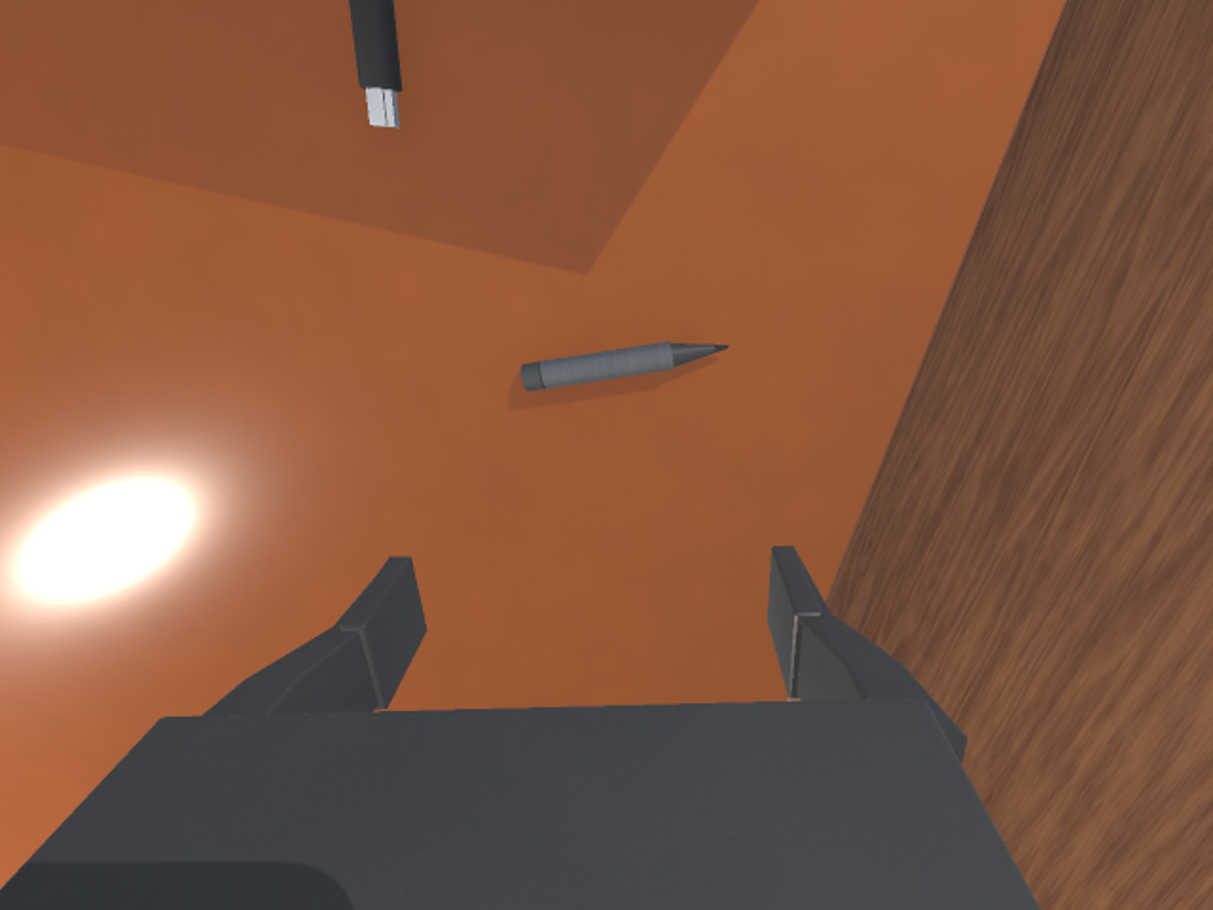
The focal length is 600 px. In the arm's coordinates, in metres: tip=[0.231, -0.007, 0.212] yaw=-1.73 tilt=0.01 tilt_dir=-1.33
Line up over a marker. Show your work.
Marker: at (613, 364)
Going straight down, the gripper lands at: (621, 373)
Gap right in the image ≈ -0.005 m
Gap up in the image ≈ 0.005 m
Image right, in the arm's axes = (cos(yaw), sin(yaw)) = (cos(-1.73), sin(-1.73)) = (-0.159, -0.987)
Image up, in the arm's axes = (-sin(yaw), cos(yaw)) = (0.987, -0.159)
Move = gap right × image right + gap up × image up = -0.005 × (-0.159, -0.987) + 0.005 × (0.987, -0.159) = (0.006, 0.004) m
Goal = tip + move = (0.231, -0.007) + (0.006, 0.004) = (0.237, -0.003) m
Length of the move = √(0.006² + 0.004²) = 0.007 m
Lined up before the move (within 0.02 m)? 0.007 < 0.02, so yes
